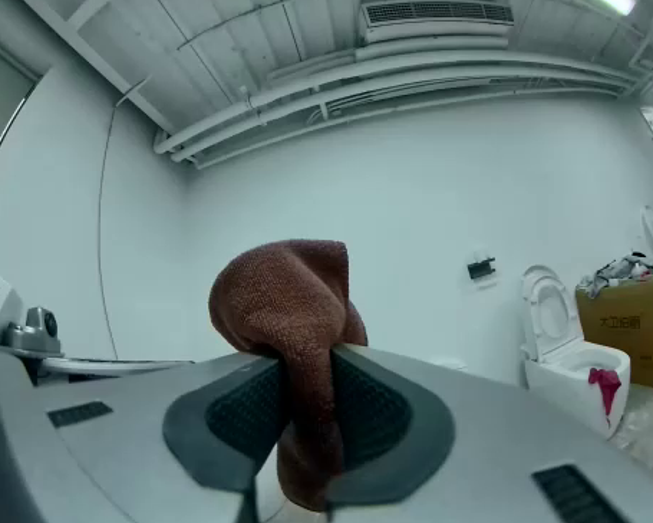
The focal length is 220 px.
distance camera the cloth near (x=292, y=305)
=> 10.0 cm
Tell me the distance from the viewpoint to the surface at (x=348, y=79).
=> 138.1 cm
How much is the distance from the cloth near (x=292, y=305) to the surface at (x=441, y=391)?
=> 6.9 cm
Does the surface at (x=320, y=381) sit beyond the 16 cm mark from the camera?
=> No
